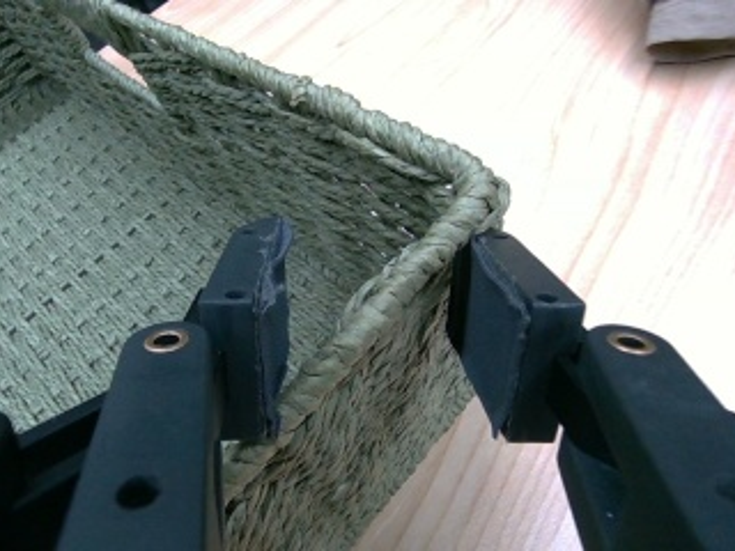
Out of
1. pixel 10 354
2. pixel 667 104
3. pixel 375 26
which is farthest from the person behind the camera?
pixel 375 26

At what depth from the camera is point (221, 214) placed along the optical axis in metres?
0.252

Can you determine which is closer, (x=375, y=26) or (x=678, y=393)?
(x=678, y=393)

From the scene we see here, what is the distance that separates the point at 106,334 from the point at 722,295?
267mm

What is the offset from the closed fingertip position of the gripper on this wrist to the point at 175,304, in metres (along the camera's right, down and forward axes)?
(-0.095, 0.007, 0.120)

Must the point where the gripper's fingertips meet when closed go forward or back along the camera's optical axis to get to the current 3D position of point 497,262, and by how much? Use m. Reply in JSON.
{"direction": "back", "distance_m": 0.023}

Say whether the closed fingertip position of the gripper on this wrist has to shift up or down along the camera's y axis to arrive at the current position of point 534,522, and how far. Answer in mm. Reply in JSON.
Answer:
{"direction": "down", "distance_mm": 77}

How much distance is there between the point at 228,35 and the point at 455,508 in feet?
1.134

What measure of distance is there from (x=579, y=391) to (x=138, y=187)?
0.860 ft

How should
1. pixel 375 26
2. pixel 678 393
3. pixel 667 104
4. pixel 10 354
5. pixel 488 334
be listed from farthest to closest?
pixel 375 26 → pixel 667 104 → pixel 10 354 → pixel 488 334 → pixel 678 393

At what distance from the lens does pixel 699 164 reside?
240 millimetres

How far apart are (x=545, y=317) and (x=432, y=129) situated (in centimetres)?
21.7

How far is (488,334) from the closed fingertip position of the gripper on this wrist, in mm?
30

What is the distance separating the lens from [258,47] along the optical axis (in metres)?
0.347

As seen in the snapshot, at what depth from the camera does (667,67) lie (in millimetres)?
278

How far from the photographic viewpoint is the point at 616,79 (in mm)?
278

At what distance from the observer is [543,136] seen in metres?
0.263

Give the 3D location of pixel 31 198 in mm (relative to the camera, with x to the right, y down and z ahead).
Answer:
(-198, -45, 278)

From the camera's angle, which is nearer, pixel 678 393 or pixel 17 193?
pixel 678 393

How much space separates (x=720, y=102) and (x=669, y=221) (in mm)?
84

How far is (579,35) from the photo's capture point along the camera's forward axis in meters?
0.302

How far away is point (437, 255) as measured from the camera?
10.2 cm

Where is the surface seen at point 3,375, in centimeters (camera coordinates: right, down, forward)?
(-17.3, 4.8, 22.4)

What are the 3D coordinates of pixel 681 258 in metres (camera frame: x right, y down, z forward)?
(0.131, -0.007, 0.216)

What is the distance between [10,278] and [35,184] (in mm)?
65

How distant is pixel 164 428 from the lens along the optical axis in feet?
0.188

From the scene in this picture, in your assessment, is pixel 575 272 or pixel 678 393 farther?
pixel 575 272
